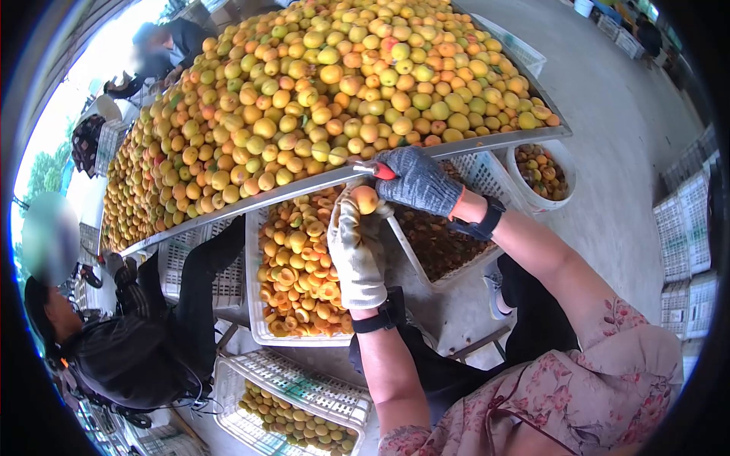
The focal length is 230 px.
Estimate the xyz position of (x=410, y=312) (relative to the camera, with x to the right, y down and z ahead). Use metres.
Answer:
(0.140, 0.328, 0.746)

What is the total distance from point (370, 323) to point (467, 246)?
516 millimetres

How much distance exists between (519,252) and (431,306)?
0.553 meters

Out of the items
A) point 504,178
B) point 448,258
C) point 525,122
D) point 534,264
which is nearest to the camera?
point 534,264

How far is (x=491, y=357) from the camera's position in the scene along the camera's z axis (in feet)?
2.070

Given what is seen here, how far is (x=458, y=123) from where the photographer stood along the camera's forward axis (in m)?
0.448

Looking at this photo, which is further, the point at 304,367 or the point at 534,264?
the point at 304,367

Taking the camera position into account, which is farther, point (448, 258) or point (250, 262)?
point (448, 258)

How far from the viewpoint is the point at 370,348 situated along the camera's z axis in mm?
287

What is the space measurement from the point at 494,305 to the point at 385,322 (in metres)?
0.536

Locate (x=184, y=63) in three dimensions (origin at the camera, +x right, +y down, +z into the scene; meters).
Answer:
(-1.089, -0.901, 0.811)

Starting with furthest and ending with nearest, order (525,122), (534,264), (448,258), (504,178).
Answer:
(448,258), (504,178), (525,122), (534,264)

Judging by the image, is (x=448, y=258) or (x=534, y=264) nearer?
(x=534, y=264)

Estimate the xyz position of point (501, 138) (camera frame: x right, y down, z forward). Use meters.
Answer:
(0.271, -0.162, 0.405)

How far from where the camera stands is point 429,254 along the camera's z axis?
0.742 m

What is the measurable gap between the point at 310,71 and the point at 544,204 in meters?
0.705

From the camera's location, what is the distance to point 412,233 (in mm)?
775

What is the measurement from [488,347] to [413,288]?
13.98 inches

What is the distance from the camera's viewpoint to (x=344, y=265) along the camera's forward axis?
28.1 centimetres

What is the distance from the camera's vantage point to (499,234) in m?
0.265

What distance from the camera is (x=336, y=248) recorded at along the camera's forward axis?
0.284 meters

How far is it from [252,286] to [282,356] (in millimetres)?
378

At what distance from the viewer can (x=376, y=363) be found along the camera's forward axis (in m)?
0.279
